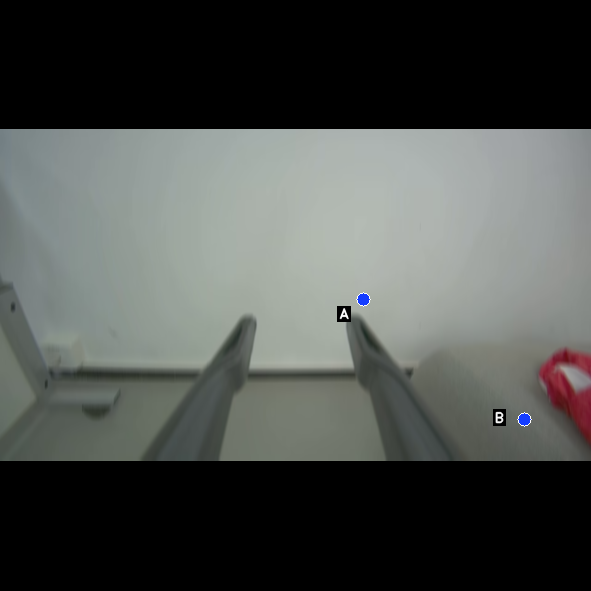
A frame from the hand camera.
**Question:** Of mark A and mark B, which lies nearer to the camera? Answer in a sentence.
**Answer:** Mark B is in front.

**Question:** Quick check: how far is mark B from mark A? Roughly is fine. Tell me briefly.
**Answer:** Looks like 46 cm.

